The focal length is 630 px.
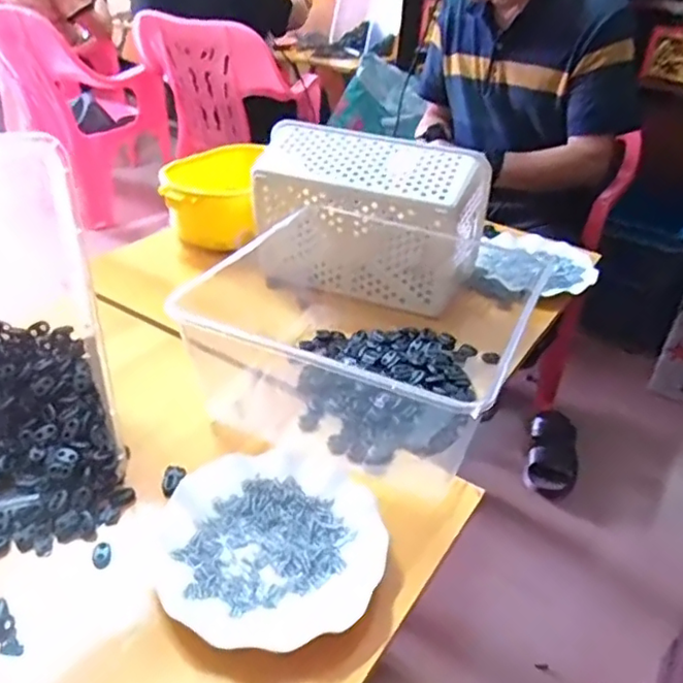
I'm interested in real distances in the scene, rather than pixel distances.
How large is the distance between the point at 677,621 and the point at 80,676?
39.42 inches

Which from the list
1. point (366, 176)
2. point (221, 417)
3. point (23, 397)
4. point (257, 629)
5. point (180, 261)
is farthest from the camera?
point (180, 261)

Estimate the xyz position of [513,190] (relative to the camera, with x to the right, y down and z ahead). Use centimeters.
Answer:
(35.8, -31.5, 130.6)

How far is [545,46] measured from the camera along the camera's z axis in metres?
1.290

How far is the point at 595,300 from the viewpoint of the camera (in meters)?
1.776

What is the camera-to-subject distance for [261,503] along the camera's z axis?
1.802 feet

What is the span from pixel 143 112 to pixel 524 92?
1.452 metres

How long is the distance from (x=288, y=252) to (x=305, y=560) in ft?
1.496

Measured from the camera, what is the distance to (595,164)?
127.2cm

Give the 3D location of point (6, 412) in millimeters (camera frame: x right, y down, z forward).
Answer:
(-309, 65, 579)

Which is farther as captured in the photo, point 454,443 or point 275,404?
point 275,404

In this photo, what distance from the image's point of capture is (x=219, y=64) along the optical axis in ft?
5.960

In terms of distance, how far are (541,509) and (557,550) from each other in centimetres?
9.2

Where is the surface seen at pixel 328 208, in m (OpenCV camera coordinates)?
(-0.016, -0.167, 0.788)

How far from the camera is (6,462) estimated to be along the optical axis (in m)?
0.555

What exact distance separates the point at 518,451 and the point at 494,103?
776mm

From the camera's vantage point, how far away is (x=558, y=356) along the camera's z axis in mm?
1643

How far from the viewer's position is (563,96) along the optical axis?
1.196 meters

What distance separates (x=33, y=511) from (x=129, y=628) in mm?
143

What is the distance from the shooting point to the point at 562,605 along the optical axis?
1.081 m

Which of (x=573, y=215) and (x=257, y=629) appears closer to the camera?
(x=257, y=629)

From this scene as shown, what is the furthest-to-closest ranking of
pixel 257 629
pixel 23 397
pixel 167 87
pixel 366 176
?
pixel 167 87 > pixel 366 176 > pixel 23 397 > pixel 257 629

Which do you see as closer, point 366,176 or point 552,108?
point 366,176
